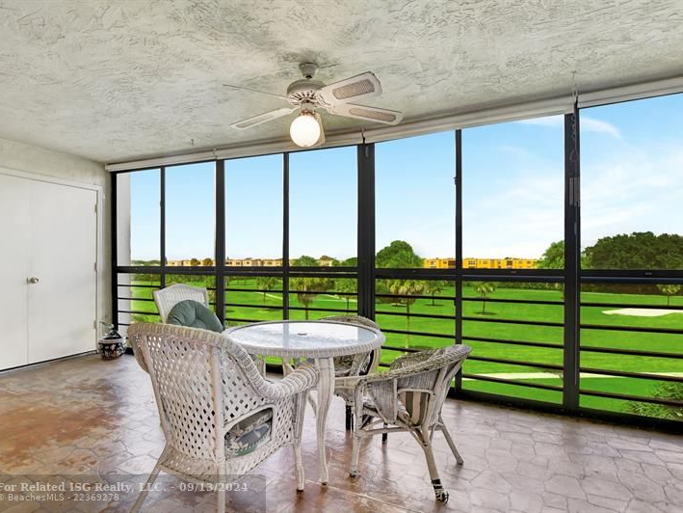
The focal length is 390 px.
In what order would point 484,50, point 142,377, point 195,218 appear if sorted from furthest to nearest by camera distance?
point 195,218
point 142,377
point 484,50

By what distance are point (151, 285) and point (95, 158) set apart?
1.73 metres

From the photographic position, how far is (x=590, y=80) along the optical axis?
2.78 metres

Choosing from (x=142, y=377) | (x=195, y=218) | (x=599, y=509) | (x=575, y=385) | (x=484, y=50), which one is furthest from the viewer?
(x=195, y=218)

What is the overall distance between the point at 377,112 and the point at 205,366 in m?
1.73

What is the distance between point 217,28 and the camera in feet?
6.77

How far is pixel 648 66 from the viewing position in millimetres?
2574

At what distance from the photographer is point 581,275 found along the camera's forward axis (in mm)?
3054

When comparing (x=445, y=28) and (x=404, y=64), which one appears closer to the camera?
(x=445, y=28)

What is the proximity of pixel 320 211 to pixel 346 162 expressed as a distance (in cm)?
90

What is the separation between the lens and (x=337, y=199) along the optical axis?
512cm

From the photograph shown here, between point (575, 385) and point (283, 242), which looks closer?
point (575, 385)

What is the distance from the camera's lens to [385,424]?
222 centimetres

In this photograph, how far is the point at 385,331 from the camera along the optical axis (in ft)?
12.5

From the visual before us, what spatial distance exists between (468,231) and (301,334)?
5.96ft

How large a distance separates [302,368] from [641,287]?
8.86 feet

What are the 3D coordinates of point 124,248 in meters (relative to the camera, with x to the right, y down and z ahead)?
(-2.94, -0.11, 5.23)

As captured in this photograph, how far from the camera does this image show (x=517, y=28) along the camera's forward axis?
83.6 inches

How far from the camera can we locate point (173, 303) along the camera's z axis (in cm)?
344

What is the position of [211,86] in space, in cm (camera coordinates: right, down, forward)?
(-94, -122, 279)

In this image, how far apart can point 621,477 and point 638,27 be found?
2.41m

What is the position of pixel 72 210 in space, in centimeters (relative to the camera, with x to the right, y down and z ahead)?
(-327, -56, 466)

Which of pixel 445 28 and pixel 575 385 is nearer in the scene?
pixel 445 28
